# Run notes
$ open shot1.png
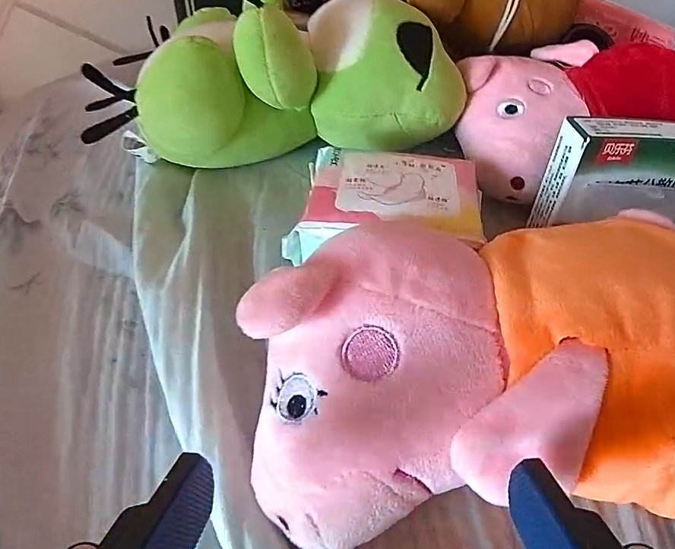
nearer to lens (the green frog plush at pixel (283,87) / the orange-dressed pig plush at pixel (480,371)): orange-dressed pig plush
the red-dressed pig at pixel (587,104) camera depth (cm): 23.3
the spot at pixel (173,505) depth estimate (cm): 8.4
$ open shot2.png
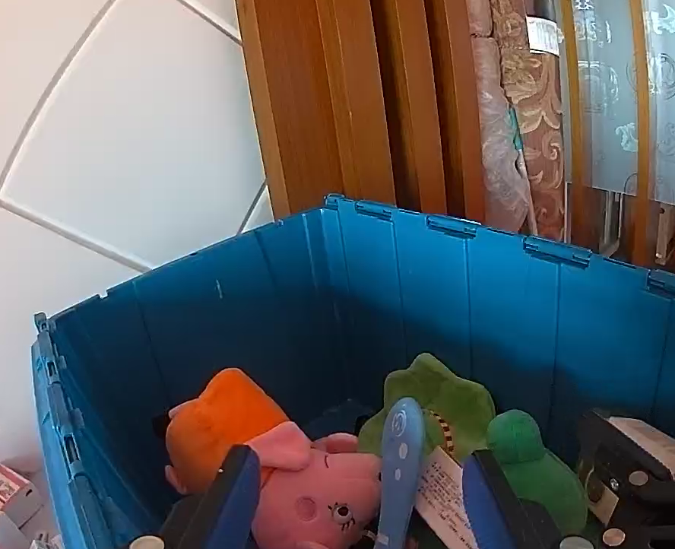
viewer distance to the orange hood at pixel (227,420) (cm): 34.7
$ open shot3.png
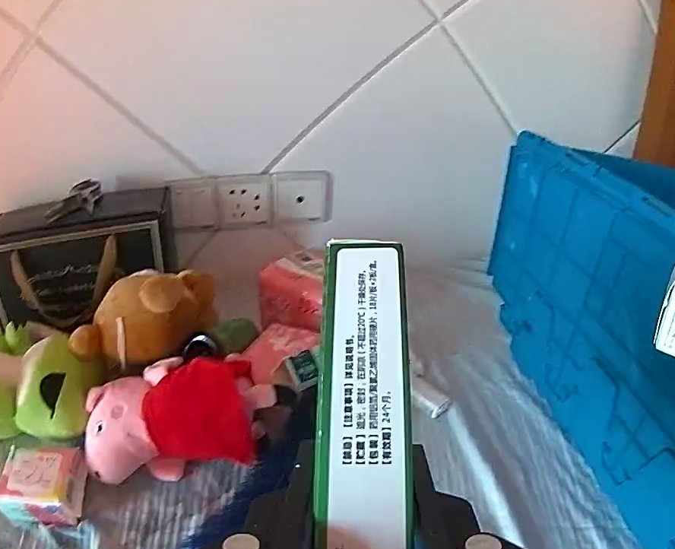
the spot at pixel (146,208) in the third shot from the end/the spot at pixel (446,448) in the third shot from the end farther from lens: spot at pixel (146,208) in the third shot from the end
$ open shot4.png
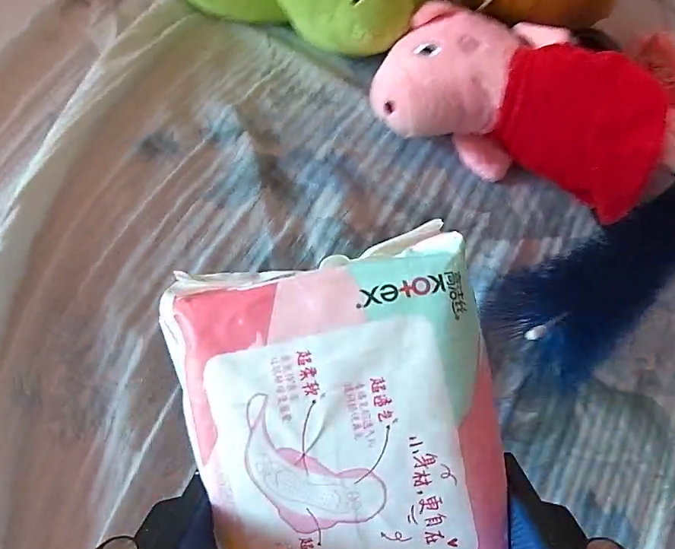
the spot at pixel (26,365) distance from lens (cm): 18.0
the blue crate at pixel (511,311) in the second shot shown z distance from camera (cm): 40.6
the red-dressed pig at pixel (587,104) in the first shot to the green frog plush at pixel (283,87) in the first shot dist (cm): 17.0
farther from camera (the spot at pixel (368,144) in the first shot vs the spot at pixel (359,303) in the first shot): spot at pixel (368,144) in the first shot
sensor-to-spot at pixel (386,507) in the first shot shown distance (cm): 12.5
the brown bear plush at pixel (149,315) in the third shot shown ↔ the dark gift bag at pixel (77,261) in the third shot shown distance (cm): 18.6
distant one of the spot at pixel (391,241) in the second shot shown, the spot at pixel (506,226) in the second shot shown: spot at pixel (506,226) in the second shot shown
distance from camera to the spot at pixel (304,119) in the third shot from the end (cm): 71.6
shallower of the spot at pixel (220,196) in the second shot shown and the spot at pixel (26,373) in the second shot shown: spot at pixel (26,373) in the second shot shown
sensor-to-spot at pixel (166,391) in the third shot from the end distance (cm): 51.1
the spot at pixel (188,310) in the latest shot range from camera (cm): 9.6
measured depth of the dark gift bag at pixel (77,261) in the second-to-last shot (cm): 52.2
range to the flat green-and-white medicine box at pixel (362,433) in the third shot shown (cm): 9.0
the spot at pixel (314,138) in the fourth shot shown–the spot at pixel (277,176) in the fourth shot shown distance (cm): 3.9
